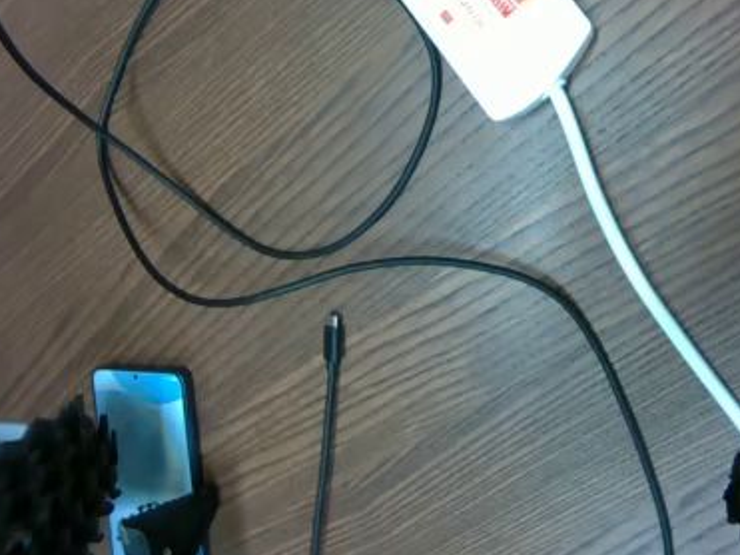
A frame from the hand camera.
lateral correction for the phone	left
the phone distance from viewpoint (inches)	16.4
